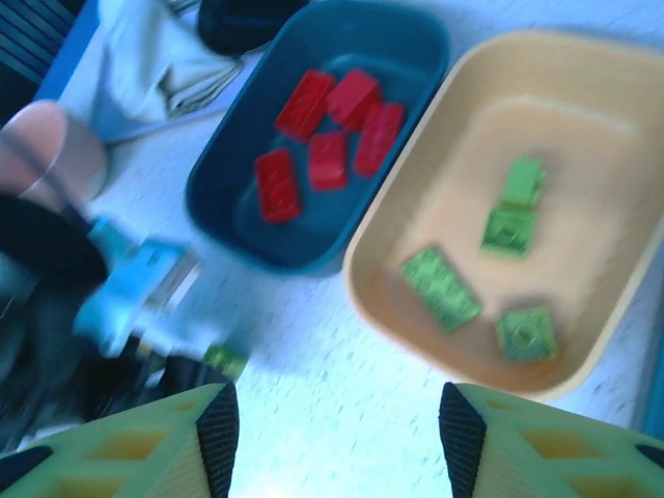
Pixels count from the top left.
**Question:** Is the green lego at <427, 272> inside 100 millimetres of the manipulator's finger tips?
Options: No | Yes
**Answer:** No

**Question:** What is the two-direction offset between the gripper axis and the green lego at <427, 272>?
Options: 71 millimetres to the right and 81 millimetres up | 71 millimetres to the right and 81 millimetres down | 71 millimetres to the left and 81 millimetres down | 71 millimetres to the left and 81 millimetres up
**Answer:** 71 millimetres to the right and 81 millimetres down

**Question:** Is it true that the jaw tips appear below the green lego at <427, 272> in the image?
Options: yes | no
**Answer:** yes

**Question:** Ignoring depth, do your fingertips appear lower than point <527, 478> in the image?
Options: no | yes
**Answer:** no

